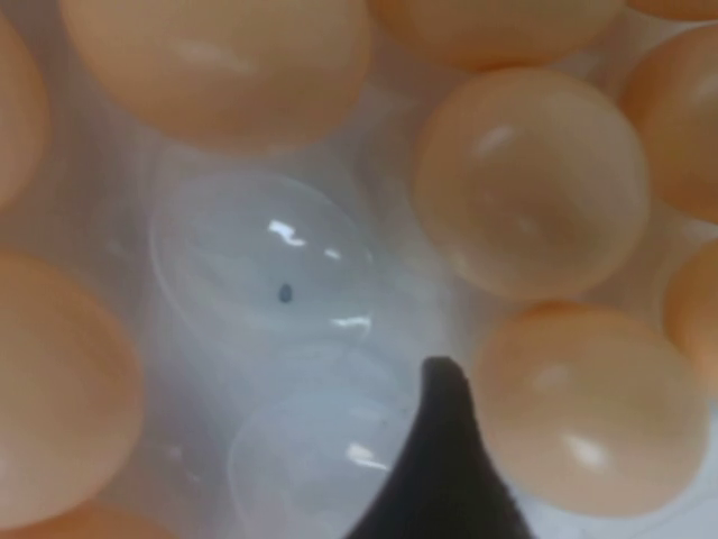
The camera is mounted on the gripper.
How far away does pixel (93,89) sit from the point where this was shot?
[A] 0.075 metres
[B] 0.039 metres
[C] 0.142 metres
C
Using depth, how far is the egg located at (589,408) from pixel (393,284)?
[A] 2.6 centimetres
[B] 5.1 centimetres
B
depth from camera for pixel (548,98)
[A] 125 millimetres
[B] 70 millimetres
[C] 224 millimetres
A
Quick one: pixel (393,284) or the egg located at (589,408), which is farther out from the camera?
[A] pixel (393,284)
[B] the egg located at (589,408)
A
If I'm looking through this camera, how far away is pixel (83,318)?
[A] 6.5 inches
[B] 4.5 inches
B
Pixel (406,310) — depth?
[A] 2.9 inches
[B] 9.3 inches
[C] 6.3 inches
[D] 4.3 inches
C
